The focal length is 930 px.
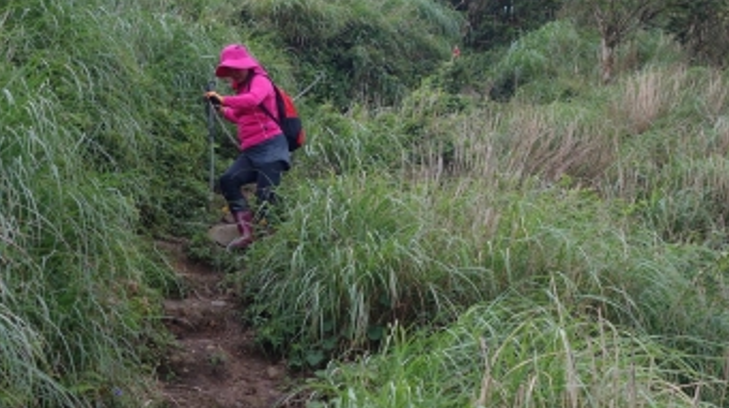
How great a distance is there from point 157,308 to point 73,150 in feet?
2.94

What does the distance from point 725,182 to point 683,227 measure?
739mm

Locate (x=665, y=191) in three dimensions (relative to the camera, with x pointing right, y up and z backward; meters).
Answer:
(2.51, 0.11, -7.62)

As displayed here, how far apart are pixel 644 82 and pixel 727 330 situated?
585cm

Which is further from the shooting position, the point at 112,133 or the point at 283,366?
the point at 112,133

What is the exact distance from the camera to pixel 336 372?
418 cm

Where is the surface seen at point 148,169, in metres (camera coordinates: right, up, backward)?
(-1.40, 0.22, -6.11)

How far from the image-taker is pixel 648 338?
13.7 ft

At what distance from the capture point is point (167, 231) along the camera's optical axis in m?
6.15

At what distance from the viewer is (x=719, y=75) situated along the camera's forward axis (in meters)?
10.6

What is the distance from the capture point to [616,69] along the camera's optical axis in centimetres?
1174

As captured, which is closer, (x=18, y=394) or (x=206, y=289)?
(x=18, y=394)

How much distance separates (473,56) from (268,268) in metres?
8.34

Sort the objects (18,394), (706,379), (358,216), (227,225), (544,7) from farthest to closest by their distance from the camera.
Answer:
(544,7) > (227,225) > (358,216) > (706,379) > (18,394)

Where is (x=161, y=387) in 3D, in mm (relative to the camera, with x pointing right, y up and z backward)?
(-902, -818, -4199)

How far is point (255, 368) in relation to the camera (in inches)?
186

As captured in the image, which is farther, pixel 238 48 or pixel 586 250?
pixel 238 48

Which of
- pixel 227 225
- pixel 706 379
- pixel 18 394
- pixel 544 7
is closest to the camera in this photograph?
pixel 18 394

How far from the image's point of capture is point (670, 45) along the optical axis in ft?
39.4

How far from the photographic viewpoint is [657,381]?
338cm

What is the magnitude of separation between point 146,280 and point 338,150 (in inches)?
120

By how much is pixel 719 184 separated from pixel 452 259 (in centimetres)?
380

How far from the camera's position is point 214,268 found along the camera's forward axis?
5.87 m
